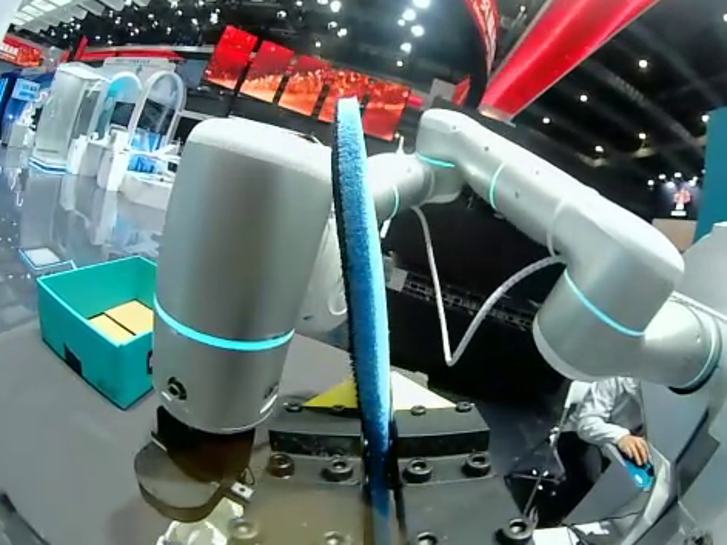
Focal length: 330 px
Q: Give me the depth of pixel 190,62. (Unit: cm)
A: 566.1 centimetres.
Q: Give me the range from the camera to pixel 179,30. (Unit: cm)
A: 548.1 centimetres.
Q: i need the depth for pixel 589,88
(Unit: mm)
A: 4134 millimetres.
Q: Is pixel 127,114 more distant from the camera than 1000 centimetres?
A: Nope.
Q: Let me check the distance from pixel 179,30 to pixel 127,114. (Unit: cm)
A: 343.9 centimetres.
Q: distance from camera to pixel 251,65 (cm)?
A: 584.1 centimetres.
